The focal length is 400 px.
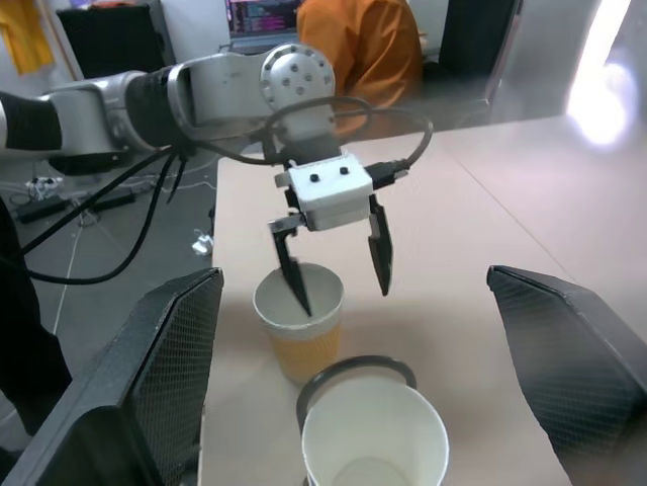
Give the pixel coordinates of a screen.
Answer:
[261, 18]

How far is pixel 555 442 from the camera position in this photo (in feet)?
0.247

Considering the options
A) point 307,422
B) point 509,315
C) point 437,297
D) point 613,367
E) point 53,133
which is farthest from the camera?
point 437,297

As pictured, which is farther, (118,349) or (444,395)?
(444,395)

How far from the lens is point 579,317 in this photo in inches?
2.74

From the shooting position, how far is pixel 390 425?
26.2cm

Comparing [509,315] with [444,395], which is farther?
[444,395]

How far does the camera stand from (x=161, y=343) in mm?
66

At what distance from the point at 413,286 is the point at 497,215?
199 mm

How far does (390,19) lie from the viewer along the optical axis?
39.18 inches

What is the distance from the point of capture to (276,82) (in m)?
0.289

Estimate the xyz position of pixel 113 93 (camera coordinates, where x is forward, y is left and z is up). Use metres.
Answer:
(0.316, 0.164, 0.120)

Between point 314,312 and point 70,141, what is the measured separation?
245mm

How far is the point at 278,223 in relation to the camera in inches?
11.37

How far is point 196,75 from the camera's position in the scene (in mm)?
294

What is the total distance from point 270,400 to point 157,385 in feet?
0.967

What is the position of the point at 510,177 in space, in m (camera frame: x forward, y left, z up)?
(0.626, -0.302, 0.103)

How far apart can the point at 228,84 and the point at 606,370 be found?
0.945ft
